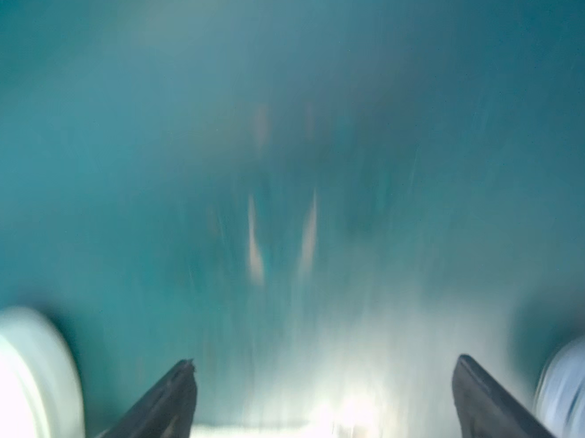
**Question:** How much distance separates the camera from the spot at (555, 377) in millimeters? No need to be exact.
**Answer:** 170 millimeters

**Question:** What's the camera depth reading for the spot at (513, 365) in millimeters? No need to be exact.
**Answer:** 187 millimeters

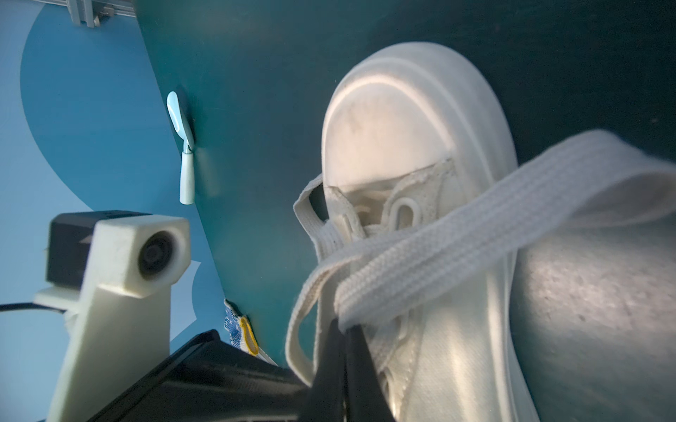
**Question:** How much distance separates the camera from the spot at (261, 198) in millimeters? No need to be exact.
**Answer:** 293 millimeters

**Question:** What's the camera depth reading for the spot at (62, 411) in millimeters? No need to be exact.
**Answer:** 86 millimeters

